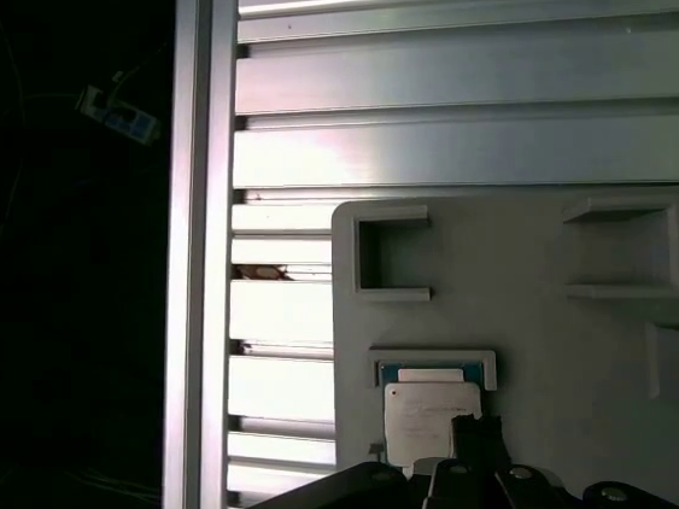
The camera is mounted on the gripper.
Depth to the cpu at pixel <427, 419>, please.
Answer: 21.2 centimeters.
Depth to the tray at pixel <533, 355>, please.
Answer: 21.3 centimeters.
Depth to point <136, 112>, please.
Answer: 125.4 centimeters.
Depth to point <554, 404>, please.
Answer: 21.0 centimeters.
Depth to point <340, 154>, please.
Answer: 24.4 centimeters.
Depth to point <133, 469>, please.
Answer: 120.6 centimeters.
